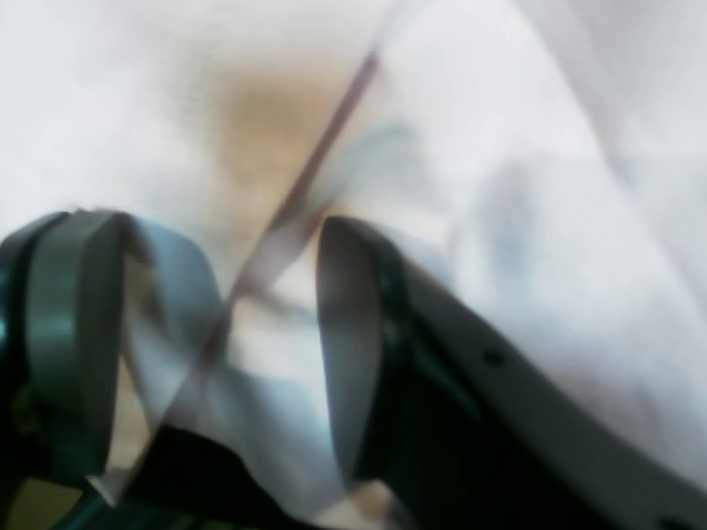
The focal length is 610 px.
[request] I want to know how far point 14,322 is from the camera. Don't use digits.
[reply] three inches
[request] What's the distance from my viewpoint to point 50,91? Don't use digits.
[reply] four inches
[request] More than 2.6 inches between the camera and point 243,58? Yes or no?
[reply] yes
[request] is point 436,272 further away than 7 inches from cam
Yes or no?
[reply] no
